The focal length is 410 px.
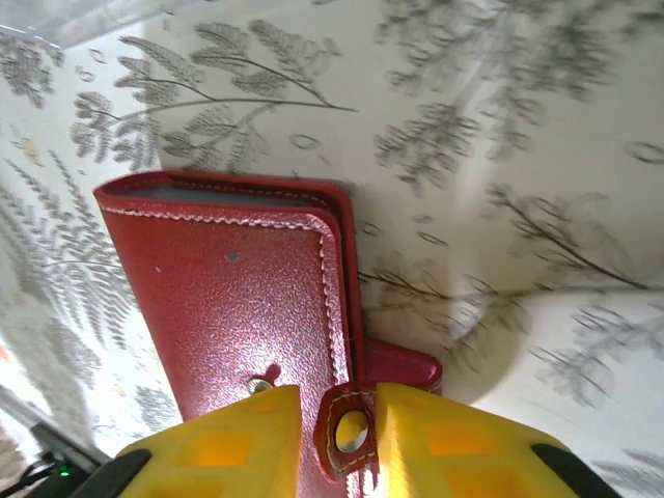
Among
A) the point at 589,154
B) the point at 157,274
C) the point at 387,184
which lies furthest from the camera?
the point at 157,274

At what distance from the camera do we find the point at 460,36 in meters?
0.064

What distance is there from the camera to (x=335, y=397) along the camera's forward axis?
0.093 meters

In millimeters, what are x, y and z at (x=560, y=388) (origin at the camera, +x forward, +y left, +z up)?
(82, -46, -29)

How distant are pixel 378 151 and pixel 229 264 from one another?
0.045 meters

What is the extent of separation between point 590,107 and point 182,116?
9.1 centimetres

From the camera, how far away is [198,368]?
12.9 cm

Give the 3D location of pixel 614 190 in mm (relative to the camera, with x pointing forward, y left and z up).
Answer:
(62, -43, 9)

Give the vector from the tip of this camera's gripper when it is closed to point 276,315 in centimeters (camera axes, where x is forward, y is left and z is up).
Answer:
(0.6, 1.6, 1.9)

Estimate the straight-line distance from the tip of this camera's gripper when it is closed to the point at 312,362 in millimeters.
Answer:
12

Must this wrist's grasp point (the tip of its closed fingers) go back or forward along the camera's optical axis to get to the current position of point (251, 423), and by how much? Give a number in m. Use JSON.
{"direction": "back", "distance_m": 0.022}

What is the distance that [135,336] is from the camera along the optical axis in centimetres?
18.6

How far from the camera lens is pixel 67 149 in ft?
0.469

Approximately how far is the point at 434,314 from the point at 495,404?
0.026 meters

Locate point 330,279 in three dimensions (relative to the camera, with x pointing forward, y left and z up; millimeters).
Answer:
(87, 1, -7)

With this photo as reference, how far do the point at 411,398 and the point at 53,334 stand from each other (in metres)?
0.262

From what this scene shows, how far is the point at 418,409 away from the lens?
0.249ft

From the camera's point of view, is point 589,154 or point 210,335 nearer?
point 589,154

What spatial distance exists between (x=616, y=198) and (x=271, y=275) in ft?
0.223

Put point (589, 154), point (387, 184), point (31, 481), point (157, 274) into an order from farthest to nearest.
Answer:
point (31, 481) > point (157, 274) > point (387, 184) > point (589, 154)

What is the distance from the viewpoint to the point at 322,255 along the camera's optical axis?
0.277ft

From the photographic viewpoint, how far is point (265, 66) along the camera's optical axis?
0.085m

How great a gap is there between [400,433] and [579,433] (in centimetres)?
4.4

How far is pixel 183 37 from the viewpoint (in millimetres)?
93

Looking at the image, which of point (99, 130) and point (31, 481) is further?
point (31, 481)

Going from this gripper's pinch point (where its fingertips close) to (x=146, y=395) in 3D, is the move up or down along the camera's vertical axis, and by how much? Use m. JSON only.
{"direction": "down", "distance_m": 0.042}

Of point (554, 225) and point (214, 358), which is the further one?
point (214, 358)
